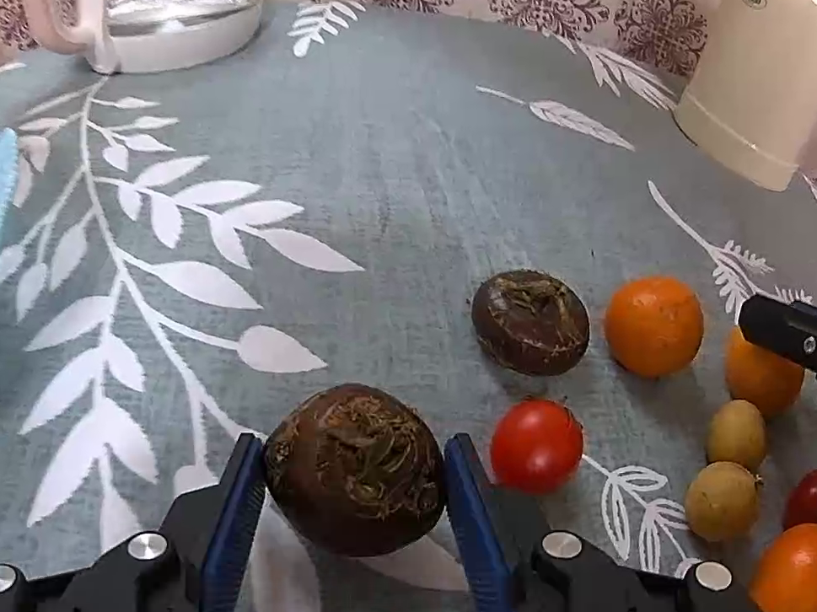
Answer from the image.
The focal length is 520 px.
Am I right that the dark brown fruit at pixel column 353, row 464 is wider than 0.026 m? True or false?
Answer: True
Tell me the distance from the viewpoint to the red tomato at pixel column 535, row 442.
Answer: 0.133 m
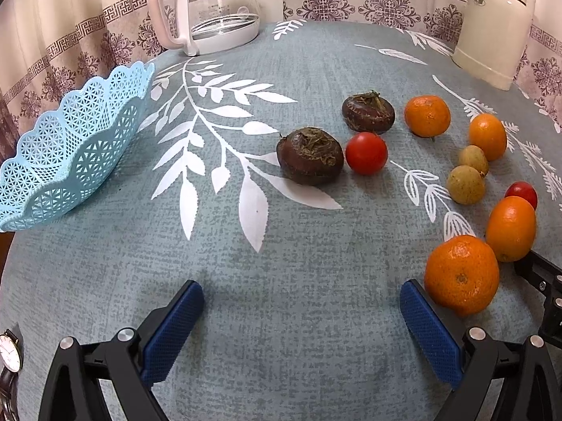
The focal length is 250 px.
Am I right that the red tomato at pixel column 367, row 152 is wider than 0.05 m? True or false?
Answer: False
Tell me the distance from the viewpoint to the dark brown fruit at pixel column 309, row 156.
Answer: 0.139 m
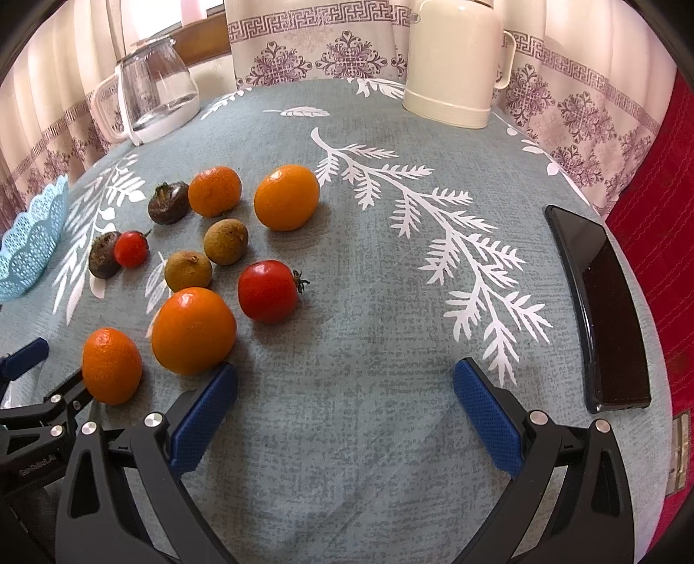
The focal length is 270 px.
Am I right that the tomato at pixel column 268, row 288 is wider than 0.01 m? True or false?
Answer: True
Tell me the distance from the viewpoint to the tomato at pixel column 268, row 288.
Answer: 0.112 m
